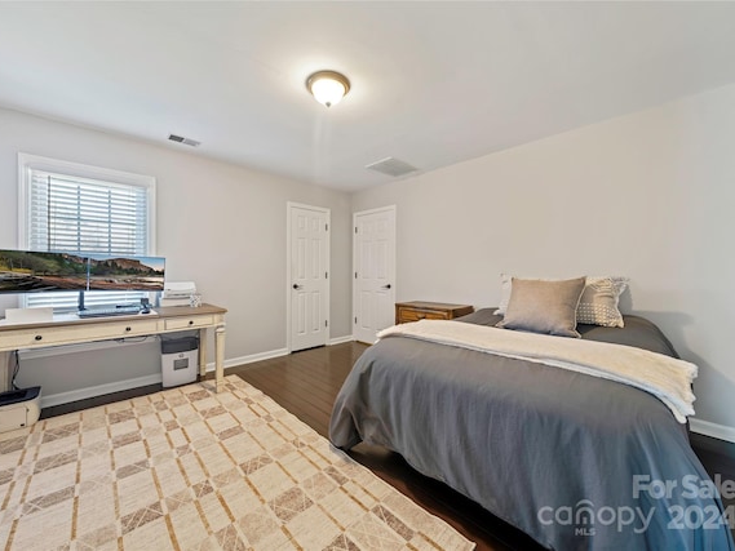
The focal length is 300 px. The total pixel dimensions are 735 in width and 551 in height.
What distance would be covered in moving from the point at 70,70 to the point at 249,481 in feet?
9.19

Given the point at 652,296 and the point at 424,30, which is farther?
the point at 652,296

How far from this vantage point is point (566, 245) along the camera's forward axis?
291 centimetres

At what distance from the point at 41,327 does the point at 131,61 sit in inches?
73.2

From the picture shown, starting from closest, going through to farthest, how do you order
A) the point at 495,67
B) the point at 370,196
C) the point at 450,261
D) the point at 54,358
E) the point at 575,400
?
the point at 575,400 < the point at 495,67 < the point at 54,358 < the point at 450,261 < the point at 370,196

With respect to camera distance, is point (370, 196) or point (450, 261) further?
point (370, 196)

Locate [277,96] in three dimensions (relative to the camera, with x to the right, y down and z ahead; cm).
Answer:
(-68, -133, 219)

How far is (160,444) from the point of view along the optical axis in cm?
193

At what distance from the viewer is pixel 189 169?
3.20m

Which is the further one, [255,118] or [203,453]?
[255,118]

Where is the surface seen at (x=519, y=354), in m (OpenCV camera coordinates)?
(0.75, 0.39, 1.54)

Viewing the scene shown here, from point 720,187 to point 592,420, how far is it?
7.76ft

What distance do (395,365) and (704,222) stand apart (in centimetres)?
254

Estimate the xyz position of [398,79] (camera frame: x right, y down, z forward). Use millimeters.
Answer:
(201, -1334, 2053)

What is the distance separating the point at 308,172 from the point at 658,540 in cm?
400

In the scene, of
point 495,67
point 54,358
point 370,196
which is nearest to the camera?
point 495,67

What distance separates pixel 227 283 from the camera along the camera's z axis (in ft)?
11.5

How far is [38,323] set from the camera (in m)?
1.93

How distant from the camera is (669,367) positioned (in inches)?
55.6

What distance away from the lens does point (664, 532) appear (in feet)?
3.16

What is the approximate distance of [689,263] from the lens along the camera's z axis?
238 cm

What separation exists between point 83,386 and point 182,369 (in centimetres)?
79

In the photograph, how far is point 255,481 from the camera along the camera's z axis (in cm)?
163
